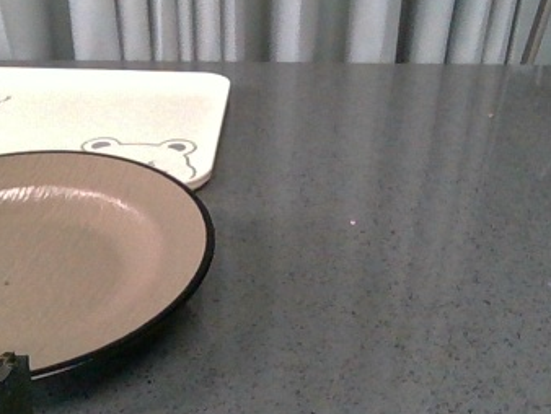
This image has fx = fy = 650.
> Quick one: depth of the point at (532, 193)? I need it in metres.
0.520 m
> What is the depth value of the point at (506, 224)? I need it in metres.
0.476 m
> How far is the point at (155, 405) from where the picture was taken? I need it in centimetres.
30.4 cm
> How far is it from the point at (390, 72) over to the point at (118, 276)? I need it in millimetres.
521 mm
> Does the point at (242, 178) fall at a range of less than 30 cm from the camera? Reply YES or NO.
NO
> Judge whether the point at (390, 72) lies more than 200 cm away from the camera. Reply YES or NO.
NO
